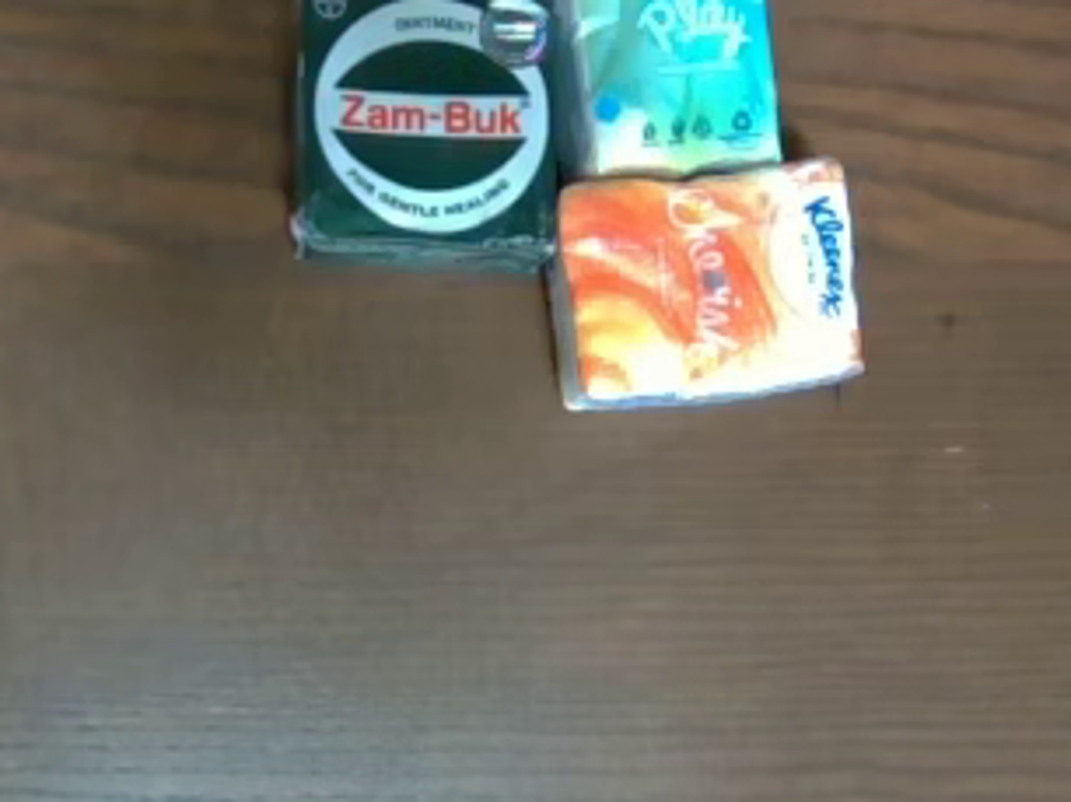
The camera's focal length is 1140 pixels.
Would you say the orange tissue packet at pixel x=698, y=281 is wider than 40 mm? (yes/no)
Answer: Yes.
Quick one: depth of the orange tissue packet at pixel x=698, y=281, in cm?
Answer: 27.3
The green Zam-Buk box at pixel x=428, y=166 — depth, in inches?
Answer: 10.6
